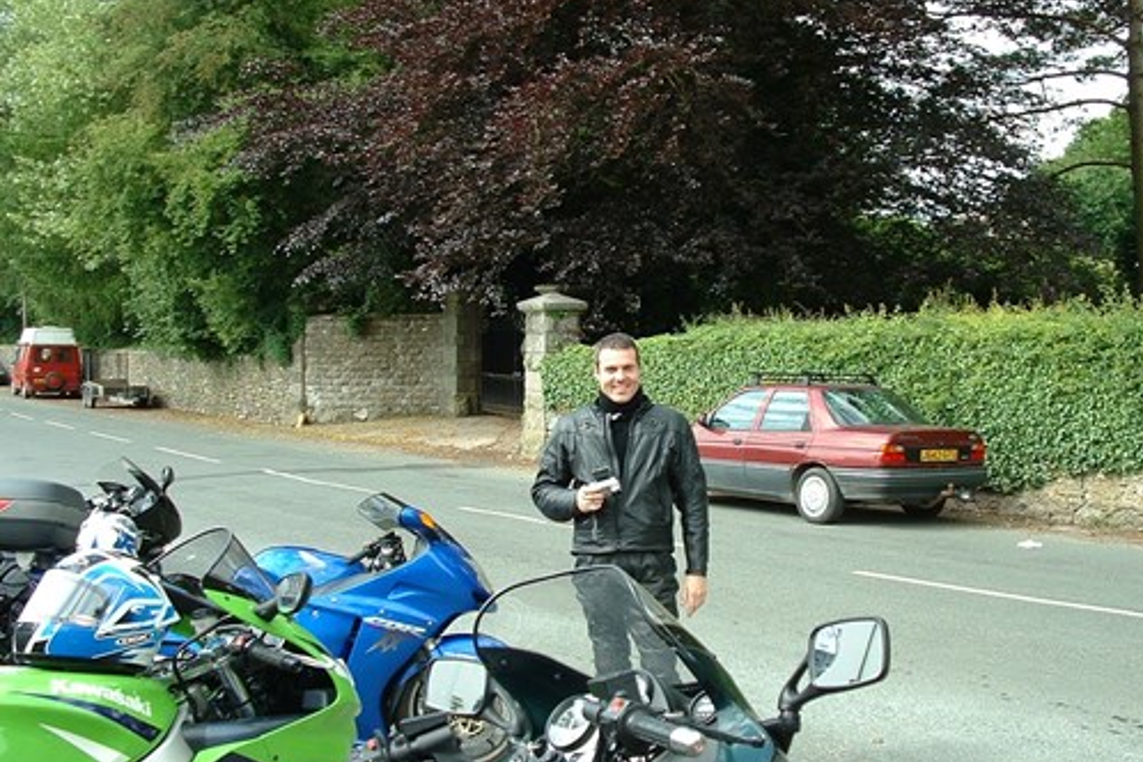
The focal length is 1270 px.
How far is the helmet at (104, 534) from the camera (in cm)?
455.7
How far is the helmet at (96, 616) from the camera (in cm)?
304.3
